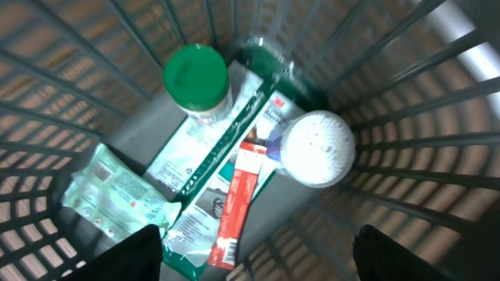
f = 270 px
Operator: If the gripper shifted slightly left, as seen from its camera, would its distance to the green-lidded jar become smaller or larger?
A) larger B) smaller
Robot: B)
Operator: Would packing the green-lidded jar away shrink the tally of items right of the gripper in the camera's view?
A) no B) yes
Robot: A)
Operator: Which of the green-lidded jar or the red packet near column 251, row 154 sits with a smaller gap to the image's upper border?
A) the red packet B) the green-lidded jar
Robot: B)
